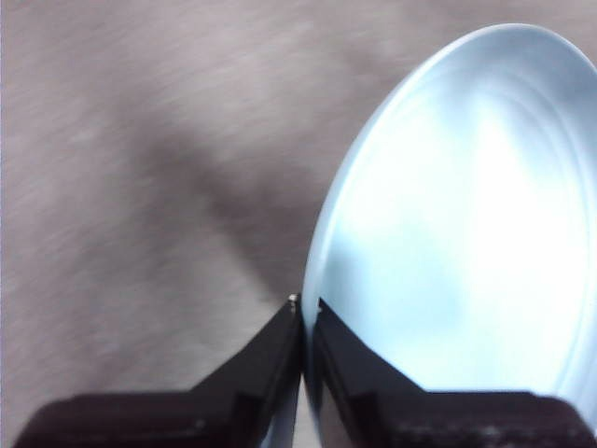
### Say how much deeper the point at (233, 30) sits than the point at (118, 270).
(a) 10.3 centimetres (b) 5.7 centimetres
(b)

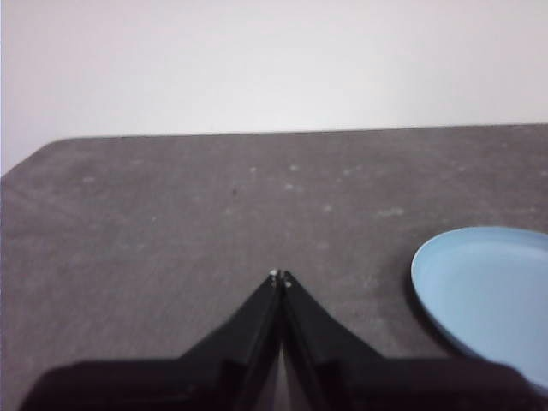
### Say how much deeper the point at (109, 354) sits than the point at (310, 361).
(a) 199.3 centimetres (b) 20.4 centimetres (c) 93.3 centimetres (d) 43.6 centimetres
(b)

